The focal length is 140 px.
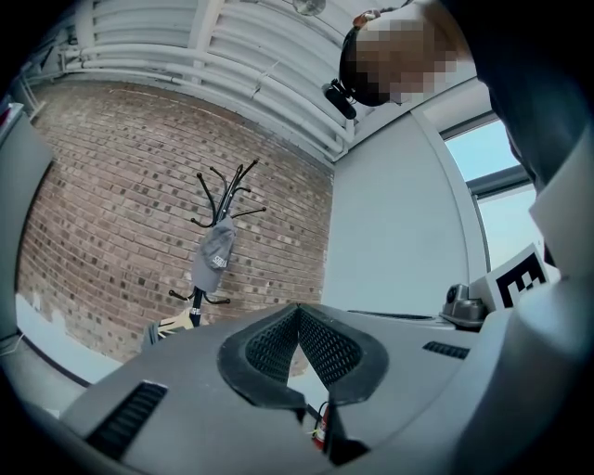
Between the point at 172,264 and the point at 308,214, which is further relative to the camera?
the point at 308,214

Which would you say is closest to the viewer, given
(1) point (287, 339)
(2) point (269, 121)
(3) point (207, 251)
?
(1) point (287, 339)

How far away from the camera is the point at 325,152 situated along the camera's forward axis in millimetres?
1373

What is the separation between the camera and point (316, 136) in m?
1.193

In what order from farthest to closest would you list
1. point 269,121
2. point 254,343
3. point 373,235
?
1. point 269,121
2. point 373,235
3. point 254,343

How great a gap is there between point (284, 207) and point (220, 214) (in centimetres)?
62.5

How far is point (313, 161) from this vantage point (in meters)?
1.476

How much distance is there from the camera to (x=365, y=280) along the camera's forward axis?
972 mm

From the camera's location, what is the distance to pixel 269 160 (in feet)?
3.791

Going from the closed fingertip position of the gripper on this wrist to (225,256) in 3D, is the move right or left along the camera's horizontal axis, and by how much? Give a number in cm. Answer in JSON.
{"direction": "left", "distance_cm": 26.2}

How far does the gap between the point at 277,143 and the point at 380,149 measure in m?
1.043

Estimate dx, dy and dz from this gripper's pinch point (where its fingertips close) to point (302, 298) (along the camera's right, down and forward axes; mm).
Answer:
(38, 461, 996)

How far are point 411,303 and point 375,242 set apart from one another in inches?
19.76

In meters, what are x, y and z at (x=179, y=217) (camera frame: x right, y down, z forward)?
(-0.727, -0.118, 0.720)

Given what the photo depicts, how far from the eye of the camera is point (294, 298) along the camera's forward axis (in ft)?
3.509

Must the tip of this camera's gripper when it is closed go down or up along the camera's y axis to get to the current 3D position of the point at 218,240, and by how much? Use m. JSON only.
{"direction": "up", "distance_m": 0.038}

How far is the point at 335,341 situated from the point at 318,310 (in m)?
0.030

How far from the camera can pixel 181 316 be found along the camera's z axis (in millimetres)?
455

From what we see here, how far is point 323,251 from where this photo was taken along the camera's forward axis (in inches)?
51.78

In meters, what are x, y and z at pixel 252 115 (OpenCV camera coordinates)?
(-0.432, -1.201, 1.100)

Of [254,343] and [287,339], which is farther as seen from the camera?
[287,339]

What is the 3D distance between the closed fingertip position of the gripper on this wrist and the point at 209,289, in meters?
0.489

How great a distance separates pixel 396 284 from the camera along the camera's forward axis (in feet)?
2.571

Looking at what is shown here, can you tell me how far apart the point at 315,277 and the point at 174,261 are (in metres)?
1.066

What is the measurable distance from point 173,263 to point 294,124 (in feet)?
4.979

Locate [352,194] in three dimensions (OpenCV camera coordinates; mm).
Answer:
(555, -421, 1314)
